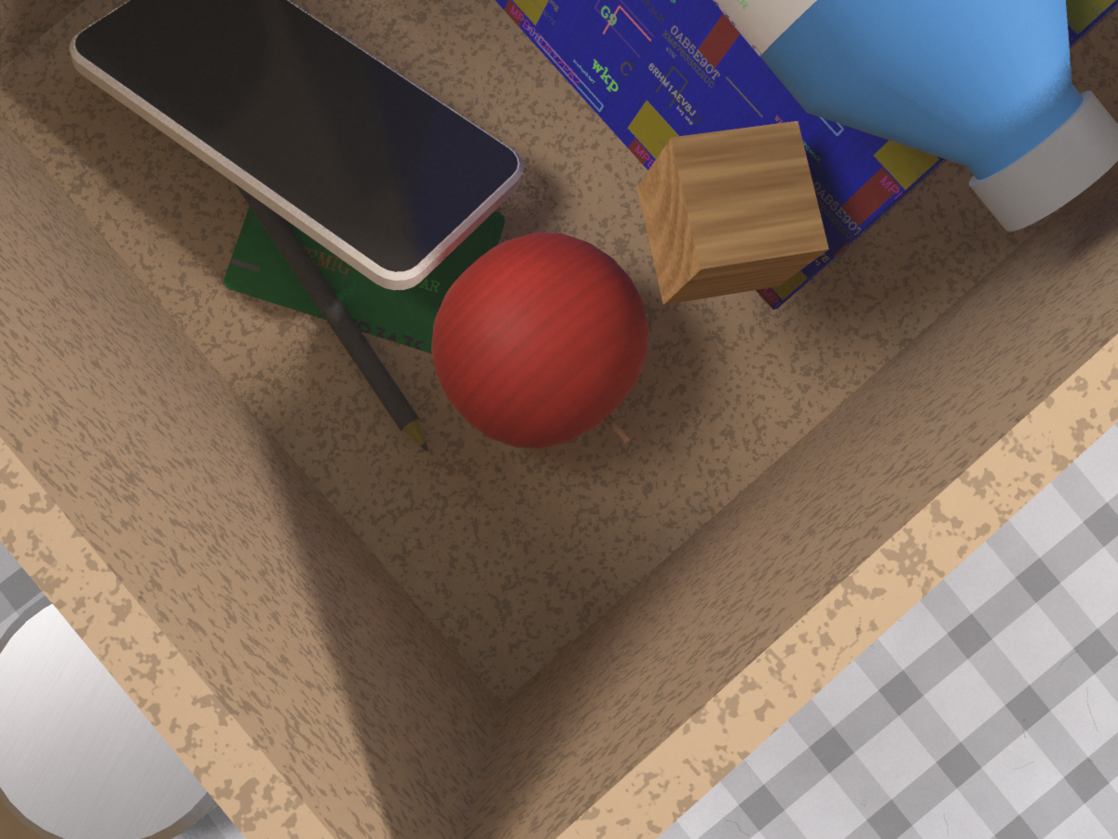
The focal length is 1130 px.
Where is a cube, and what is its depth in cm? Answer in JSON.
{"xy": [730, 212], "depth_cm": 29.4}
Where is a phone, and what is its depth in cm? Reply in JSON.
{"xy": [306, 127], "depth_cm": 36.1}
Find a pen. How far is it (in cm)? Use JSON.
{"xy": [338, 319], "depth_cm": 38.1}
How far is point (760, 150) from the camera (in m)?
0.298
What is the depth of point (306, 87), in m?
0.370
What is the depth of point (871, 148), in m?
0.304
